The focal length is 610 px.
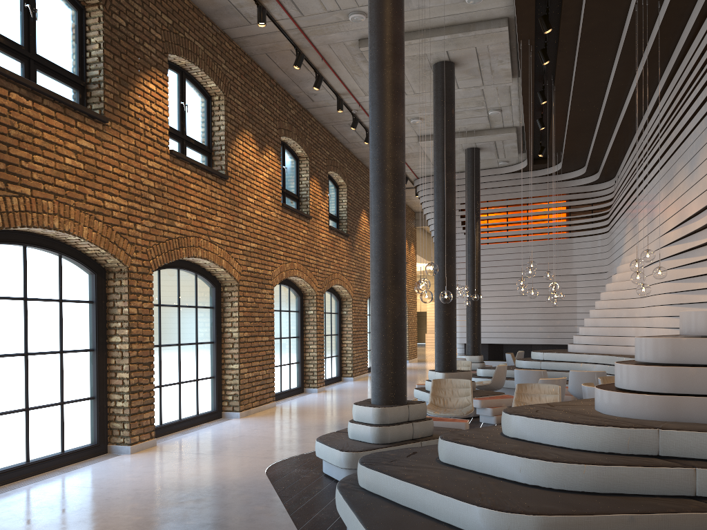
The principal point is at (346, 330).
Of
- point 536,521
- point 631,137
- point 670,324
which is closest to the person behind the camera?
point 536,521

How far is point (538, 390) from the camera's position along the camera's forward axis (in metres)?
7.75

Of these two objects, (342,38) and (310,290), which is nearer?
(342,38)

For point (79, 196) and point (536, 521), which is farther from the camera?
point (79, 196)

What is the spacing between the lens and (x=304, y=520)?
4.79 metres

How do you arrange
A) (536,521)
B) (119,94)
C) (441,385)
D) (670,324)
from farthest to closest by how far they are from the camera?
(670,324)
(441,385)
(119,94)
(536,521)

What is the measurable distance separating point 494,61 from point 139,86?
6037 millimetres

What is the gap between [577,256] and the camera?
56.2ft

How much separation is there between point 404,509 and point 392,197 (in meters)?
3.42

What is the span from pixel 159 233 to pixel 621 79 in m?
7.91

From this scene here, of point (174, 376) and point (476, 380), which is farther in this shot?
point (476, 380)

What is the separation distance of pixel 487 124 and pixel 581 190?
15.4 ft

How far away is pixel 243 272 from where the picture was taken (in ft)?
33.4

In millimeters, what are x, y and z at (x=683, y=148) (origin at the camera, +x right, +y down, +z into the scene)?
(4493, -2431, 8121)

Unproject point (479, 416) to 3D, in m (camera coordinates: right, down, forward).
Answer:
(2.19, 1.41, 10.03)

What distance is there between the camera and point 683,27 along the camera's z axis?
315 inches

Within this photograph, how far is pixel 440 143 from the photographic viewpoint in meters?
10.4

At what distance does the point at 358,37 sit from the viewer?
9.78 meters

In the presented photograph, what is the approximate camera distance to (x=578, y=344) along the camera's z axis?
41.8 ft

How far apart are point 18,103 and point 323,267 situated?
880 cm

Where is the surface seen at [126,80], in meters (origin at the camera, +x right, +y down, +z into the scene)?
(-2.62, -2.98, 7.24)

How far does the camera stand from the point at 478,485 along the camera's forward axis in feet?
12.1

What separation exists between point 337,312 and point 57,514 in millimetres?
11666
